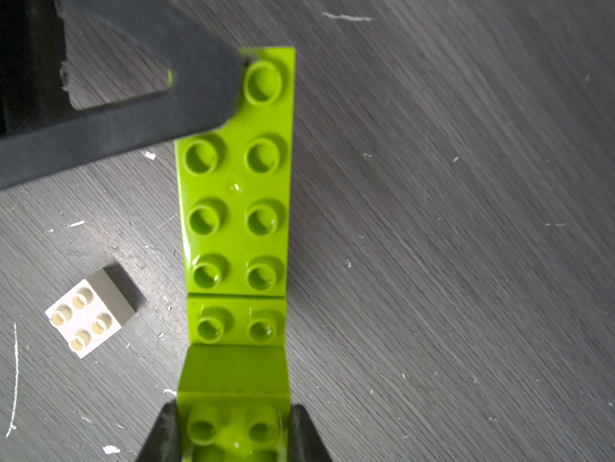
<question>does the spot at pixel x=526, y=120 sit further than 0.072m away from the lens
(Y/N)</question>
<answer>Y</answer>
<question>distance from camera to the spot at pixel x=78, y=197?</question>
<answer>0.16m</answer>
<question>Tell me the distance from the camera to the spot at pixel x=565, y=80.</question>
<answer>0.17m</answer>
